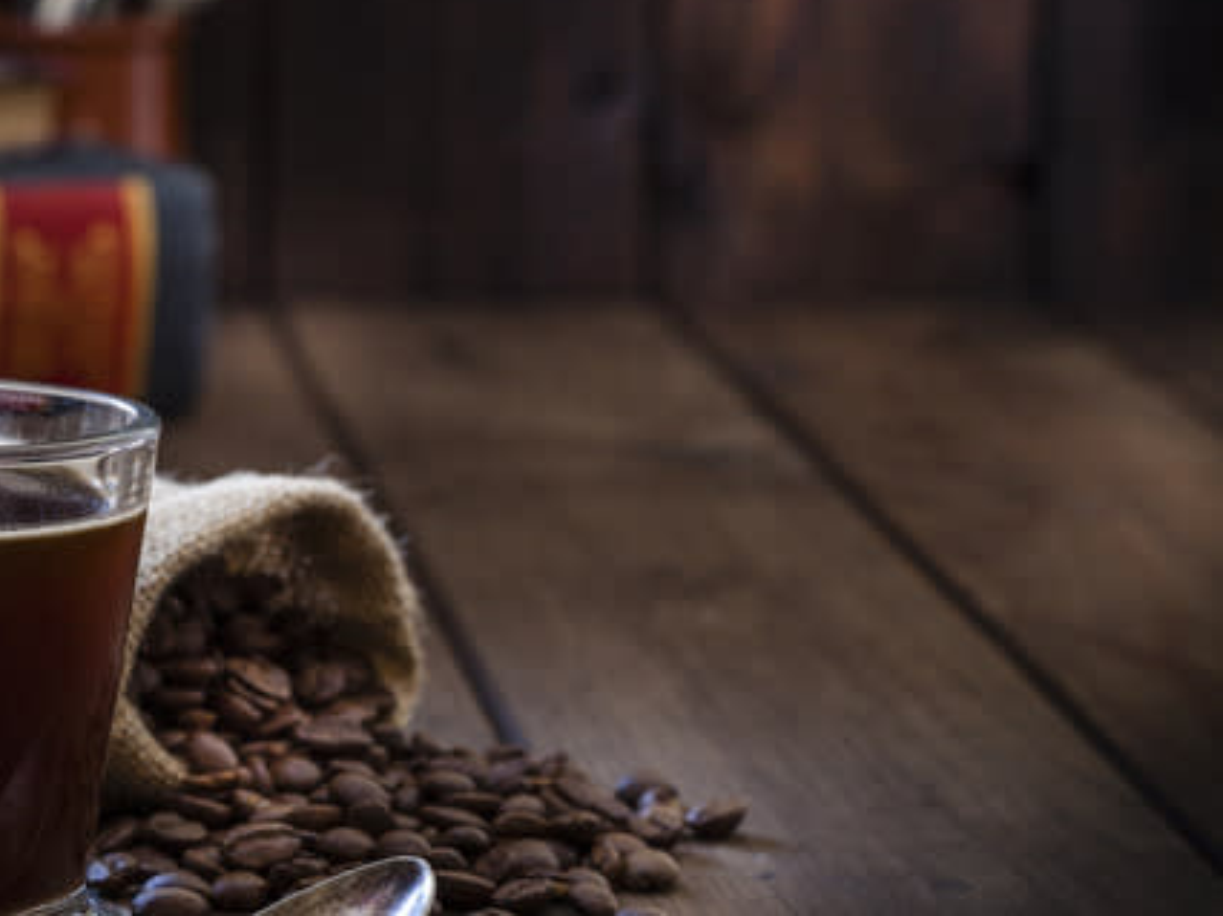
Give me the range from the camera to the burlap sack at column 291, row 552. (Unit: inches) 33.9
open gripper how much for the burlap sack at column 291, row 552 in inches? 2.9
